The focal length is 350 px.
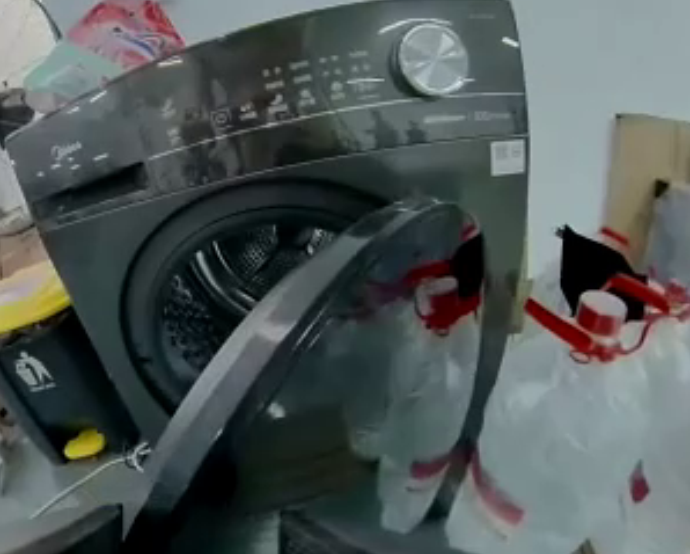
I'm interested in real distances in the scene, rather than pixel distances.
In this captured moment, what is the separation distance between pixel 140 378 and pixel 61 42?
515mm

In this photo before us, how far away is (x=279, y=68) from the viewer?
304mm

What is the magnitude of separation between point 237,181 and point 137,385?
14.44 inches

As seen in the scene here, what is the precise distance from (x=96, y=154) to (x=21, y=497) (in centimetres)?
100.6

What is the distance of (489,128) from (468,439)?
1.446 ft

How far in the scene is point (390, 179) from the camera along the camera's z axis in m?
0.360

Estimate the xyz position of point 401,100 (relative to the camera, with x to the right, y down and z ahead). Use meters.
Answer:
(0.059, -0.160, 0.330)

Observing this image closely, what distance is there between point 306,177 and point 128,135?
18.9cm

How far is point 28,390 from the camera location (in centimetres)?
58.6

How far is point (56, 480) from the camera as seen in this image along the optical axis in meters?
0.636

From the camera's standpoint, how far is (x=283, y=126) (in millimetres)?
324

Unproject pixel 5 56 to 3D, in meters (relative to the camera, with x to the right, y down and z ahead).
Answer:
(-0.855, -0.700, 0.614)

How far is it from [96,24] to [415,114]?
44.2 centimetres

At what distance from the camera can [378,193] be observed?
36.5 cm

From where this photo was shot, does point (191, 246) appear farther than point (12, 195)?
No

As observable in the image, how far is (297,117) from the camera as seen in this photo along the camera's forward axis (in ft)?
1.058

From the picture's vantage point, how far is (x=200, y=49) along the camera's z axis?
0.944 feet

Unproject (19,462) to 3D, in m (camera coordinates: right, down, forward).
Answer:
(-0.973, 0.574, 0.659)

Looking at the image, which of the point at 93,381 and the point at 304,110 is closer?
the point at 304,110

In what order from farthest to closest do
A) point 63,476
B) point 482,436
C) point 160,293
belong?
point 63,476 > point 482,436 > point 160,293

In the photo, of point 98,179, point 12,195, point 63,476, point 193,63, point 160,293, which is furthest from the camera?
point 12,195

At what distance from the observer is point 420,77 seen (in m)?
0.310

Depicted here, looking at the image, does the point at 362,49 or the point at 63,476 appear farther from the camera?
the point at 63,476
